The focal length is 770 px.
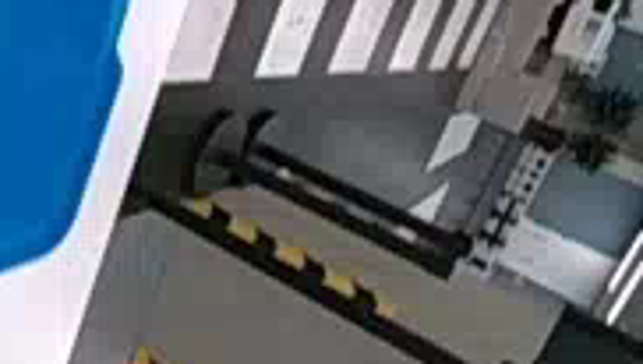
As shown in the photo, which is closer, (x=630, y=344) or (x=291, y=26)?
(x=630, y=344)

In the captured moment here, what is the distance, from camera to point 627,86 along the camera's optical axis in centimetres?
1268.9

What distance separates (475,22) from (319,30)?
3.009 meters

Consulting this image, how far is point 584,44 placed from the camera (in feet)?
29.675

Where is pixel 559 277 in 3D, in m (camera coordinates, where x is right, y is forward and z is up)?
(3.694, 13.023, -1.526)

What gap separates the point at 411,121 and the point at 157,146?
333.8 cm

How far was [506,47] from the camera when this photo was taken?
6.971 metres

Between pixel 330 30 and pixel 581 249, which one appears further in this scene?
pixel 581 249

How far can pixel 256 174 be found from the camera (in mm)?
2608

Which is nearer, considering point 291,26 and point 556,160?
point 291,26

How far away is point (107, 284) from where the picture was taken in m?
2.368

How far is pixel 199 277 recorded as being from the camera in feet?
8.870

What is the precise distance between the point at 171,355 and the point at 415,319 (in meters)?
0.902

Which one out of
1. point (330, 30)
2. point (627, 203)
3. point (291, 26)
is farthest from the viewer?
point (627, 203)

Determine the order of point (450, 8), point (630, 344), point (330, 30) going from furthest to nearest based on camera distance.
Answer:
1. point (450, 8)
2. point (330, 30)
3. point (630, 344)

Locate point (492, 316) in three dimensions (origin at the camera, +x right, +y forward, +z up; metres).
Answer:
(0.576, 2.804, -0.469)

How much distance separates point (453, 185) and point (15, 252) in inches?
333.05

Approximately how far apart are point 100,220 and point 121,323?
212.2 cm

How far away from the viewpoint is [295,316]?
2591mm

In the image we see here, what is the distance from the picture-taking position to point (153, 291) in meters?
2.721

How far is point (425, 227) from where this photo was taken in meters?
2.684

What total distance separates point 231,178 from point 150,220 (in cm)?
50.9

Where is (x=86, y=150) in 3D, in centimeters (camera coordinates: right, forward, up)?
(-13.3, 41.7, 1.8)
